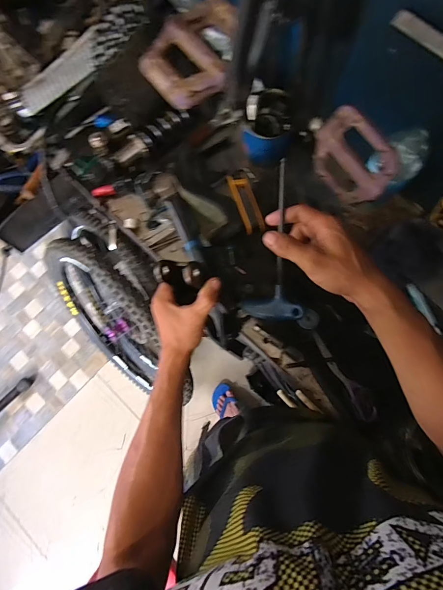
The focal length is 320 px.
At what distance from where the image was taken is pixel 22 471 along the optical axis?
1331 millimetres

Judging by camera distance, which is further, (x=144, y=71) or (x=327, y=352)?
(x=327, y=352)

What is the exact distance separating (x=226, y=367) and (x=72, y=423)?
2.293ft

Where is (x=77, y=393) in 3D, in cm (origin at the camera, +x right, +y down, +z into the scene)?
(-62.7, 43.2, 140.5)

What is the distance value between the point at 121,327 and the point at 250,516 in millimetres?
937

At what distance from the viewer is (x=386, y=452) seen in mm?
510

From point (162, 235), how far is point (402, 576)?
0.57m

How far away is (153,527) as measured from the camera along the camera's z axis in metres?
0.36

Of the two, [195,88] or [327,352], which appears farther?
[327,352]

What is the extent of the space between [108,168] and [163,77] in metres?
0.33

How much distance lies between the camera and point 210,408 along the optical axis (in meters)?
1.35

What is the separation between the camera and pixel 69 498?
1.30 meters

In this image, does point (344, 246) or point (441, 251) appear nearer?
point (344, 246)

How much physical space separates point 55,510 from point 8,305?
89.9 cm

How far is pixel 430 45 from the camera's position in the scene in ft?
1.33

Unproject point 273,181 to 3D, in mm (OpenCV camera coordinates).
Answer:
(103, -224, 634)

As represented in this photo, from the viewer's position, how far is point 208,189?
617mm

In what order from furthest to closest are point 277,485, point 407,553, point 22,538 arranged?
1. point 22,538
2. point 277,485
3. point 407,553

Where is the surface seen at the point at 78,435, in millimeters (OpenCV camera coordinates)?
(-602, 592, 1360)

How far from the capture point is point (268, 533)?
0.802ft

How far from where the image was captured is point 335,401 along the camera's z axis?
1.780 feet

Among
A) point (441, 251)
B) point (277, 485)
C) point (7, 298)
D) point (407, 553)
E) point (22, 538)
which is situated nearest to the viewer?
point (407, 553)

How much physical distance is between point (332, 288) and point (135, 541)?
0.34 metres
